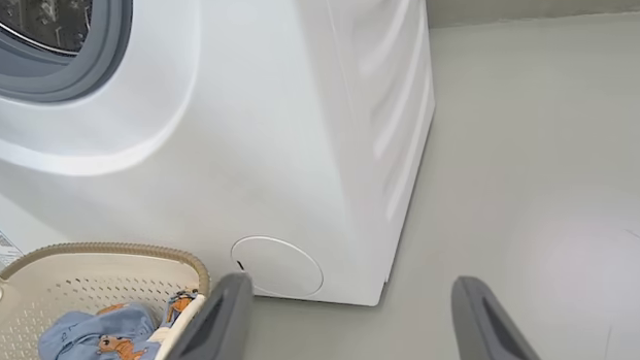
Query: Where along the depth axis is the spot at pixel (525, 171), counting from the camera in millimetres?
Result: roughly 702 mm
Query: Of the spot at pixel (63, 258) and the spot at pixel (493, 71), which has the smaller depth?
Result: the spot at pixel (63, 258)
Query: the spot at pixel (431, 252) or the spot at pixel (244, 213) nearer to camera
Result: the spot at pixel (244, 213)
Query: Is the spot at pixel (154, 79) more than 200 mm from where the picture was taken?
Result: yes
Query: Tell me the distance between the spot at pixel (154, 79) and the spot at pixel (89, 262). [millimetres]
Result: roughly 267 mm
